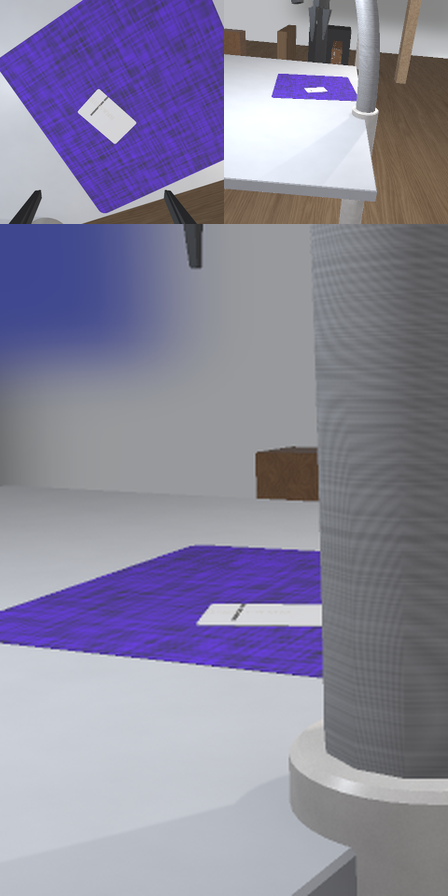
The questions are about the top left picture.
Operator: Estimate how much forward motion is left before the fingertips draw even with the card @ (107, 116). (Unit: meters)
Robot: About 0.198 meters
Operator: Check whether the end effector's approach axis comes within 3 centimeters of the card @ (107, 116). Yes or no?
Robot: Yes
